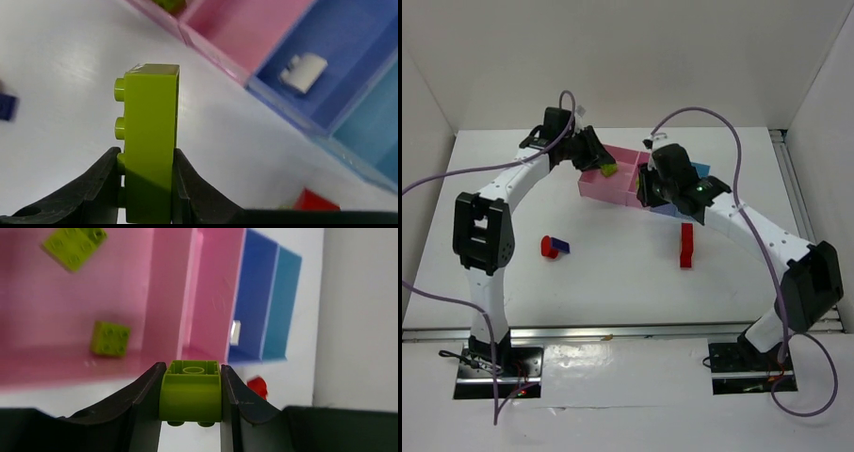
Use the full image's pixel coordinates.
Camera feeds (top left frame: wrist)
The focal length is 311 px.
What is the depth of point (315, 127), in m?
0.241
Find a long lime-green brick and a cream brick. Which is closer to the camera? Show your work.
Long lime-green brick: at (153, 125), depth ≈ 11.4 cm
Cream brick: at (304, 72), depth ≈ 26.9 cm
Comparison: 11.4 < 26.9
Closer to the camera: long lime-green brick
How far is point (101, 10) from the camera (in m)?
0.355
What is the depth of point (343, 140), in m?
0.301
